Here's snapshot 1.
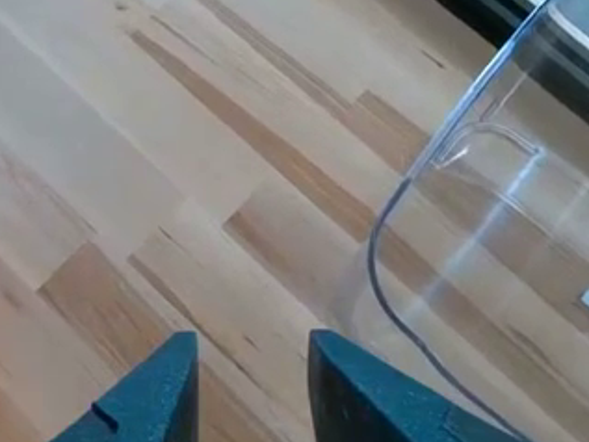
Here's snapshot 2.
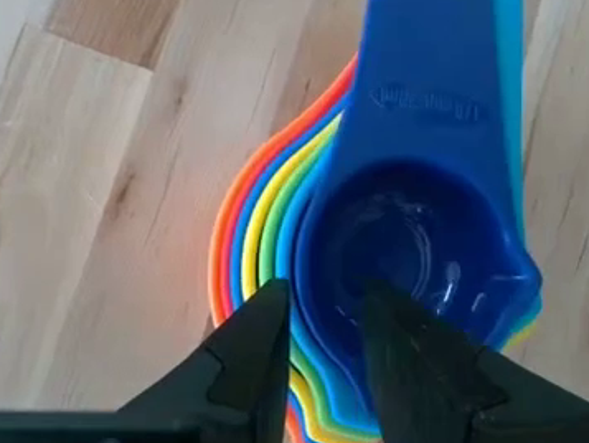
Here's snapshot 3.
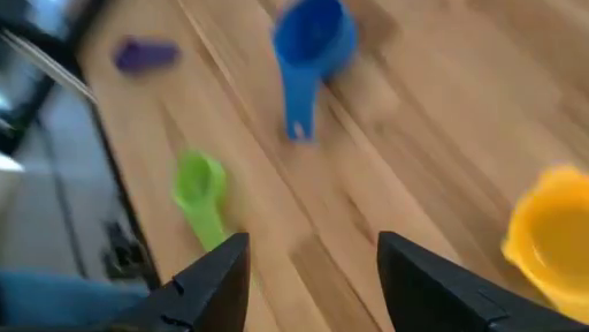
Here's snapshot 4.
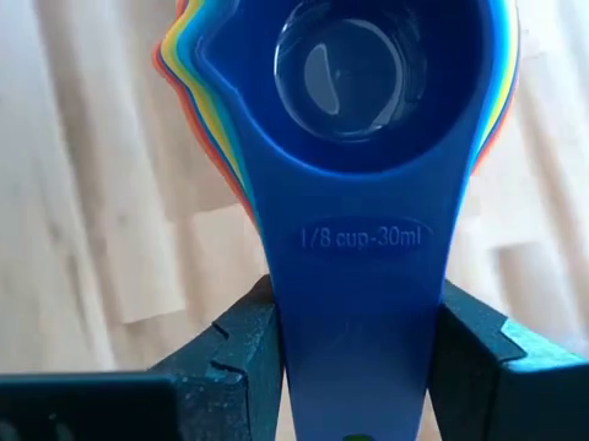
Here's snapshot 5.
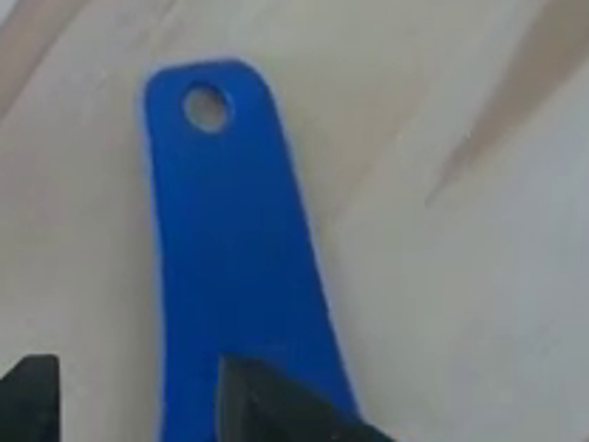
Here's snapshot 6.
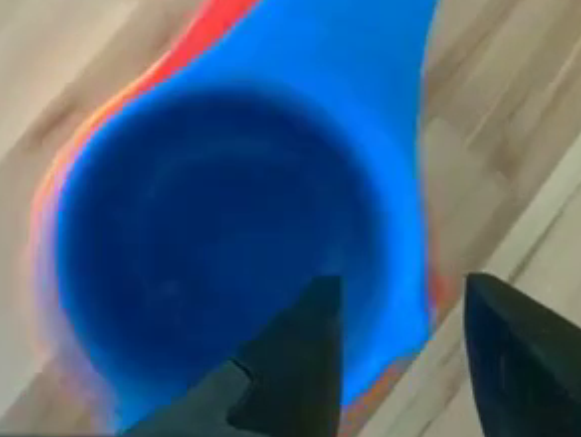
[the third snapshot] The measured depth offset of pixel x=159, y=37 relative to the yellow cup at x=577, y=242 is 0.309 m.
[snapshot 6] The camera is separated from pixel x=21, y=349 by 0.189 m.
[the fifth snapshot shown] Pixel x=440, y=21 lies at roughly 0.228 m from the camera.
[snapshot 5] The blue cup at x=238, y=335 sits 0.199 m from the camera.
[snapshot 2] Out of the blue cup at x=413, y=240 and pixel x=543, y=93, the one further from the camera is pixel x=543, y=93.
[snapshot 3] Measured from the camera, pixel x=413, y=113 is 0.328 m away.
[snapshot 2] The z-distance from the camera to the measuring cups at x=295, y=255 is 0.118 m.
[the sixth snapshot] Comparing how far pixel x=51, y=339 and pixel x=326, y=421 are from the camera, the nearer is pixel x=326, y=421.
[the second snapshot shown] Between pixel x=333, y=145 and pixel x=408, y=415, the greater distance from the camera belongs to pixel x=333, y=145.
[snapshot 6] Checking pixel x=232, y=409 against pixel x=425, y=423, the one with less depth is pixel x=232, y=409.
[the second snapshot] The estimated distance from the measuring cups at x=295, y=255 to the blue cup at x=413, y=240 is 0.034 m.
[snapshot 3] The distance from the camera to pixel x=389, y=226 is 0.322 m.
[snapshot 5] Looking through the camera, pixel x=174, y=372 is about 0.195 m away.
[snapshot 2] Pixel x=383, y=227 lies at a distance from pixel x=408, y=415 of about 0.062 m.
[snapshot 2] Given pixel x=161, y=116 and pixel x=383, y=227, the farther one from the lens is pixel x=161, y=116.
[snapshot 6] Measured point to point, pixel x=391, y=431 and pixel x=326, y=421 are 0.135 m apart.
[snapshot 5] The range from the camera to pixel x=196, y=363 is 0.196 m.
